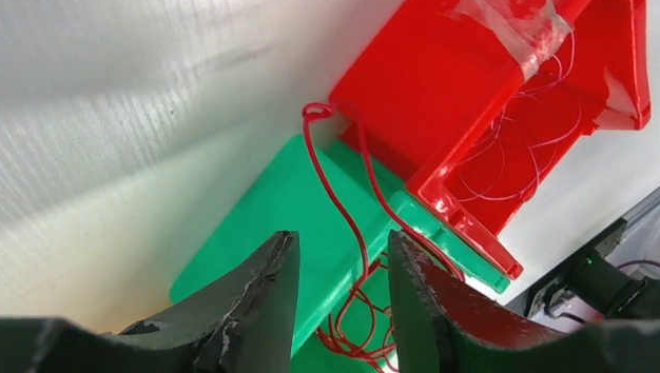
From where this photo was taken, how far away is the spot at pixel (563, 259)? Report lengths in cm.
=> 56.7 cm
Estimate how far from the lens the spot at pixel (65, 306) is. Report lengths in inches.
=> 8.0 in
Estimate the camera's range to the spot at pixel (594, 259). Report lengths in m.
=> 0.593 m
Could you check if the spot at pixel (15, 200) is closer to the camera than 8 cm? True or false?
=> false
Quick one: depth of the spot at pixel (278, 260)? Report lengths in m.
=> 0.111 m
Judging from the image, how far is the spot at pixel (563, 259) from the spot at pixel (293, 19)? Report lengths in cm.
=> 51.6 cm
